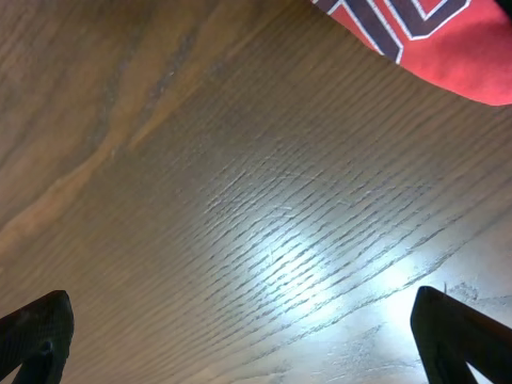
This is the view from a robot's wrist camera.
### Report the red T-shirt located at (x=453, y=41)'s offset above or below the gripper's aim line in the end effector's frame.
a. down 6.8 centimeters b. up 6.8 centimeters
b.

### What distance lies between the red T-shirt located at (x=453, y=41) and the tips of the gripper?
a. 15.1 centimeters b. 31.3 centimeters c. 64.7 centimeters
a.

